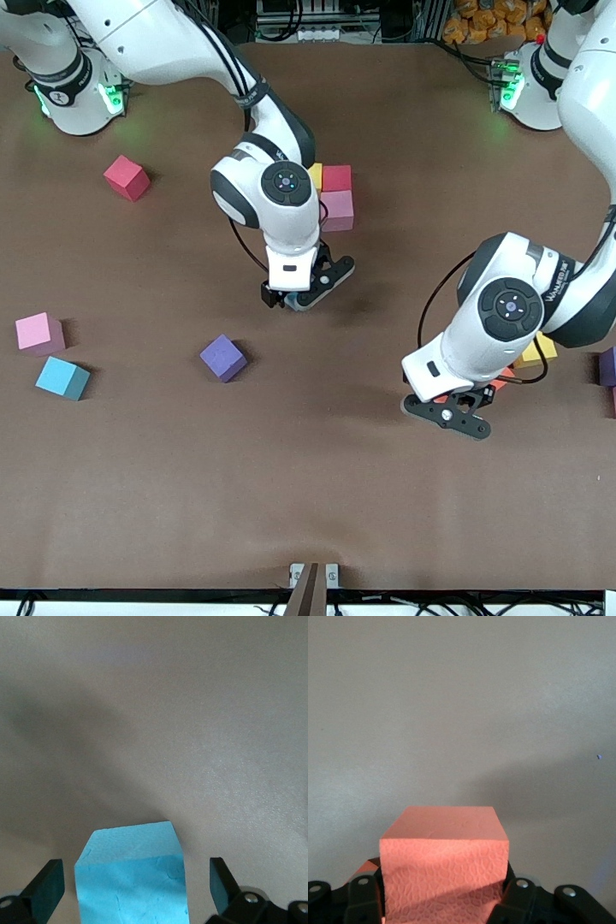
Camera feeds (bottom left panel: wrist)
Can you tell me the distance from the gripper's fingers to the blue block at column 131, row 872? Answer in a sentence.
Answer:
I'd put it at 3.2 cm.
